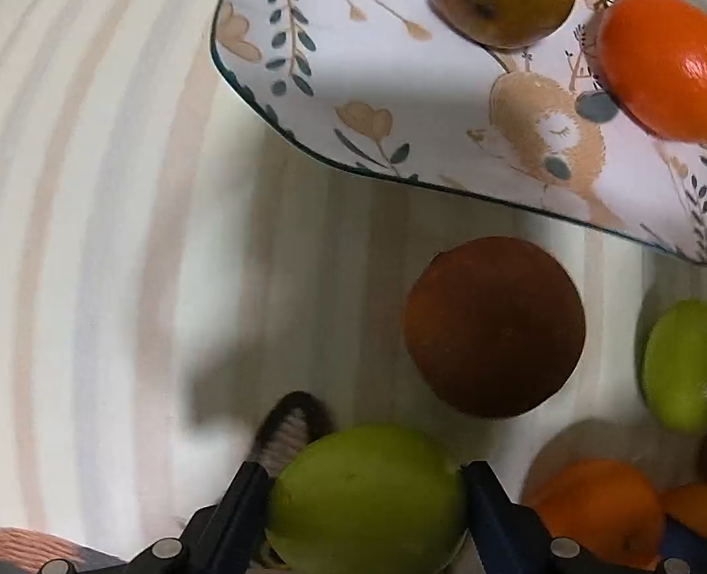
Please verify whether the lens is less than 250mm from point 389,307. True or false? true
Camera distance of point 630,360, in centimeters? 15.3cm
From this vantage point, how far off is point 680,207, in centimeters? 15.9cm
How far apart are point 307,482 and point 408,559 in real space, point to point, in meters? 0.034m
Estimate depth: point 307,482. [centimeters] 9.4cm
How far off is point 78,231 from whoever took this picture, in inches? 5.1in
